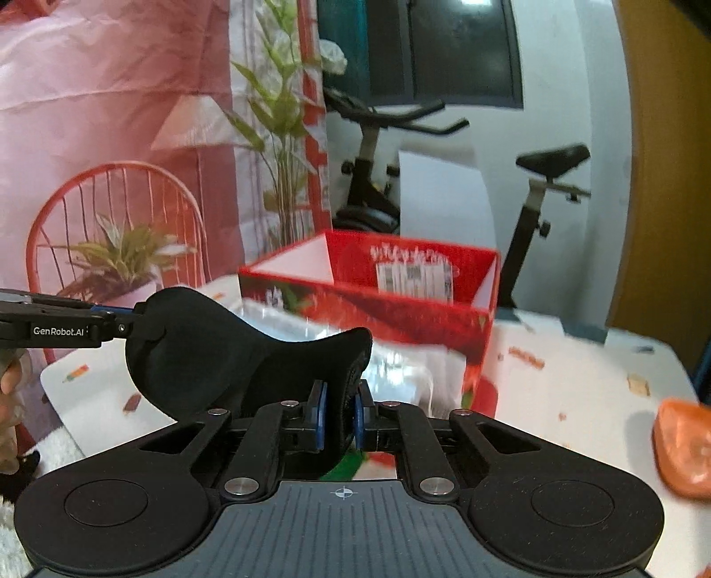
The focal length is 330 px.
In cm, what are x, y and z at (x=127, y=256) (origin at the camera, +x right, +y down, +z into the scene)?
(-41.3, -10.8, 54.4)

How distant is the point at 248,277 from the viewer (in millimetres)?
411

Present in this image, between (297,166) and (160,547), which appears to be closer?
(160,547)

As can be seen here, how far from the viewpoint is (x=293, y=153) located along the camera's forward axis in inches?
34.83

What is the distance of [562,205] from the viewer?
40.01 inches

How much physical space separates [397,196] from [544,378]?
2.831ft

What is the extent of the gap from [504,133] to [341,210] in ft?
2.349

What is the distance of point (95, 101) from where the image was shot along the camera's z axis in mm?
378

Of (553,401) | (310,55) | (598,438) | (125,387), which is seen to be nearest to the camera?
(598,438)

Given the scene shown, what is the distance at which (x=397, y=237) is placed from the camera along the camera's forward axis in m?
0.534

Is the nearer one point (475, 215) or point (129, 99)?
point (129, 99)

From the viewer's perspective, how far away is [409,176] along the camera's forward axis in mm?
1031

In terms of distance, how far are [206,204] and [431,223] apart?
684 millimetres

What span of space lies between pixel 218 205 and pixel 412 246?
0.470m

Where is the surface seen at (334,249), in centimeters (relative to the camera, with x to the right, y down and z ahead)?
(-1.0, -11.3, 59.4)

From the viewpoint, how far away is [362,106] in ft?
3.498

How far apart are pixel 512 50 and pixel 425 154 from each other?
66.5 centimetres

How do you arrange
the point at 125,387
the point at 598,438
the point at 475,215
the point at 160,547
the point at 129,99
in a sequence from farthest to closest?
1. the point at 475,215
2. the point at 129,99
3. the point at 125,387
4. the point at 598,438
5. the point at 160,547

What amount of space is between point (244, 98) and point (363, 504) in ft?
2.883

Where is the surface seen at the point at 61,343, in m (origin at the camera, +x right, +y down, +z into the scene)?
(-0.164, 0.018, 0.144)

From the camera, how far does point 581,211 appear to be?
3.227ft

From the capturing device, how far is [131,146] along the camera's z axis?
482 mm

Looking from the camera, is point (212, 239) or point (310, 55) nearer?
point (212, 239)
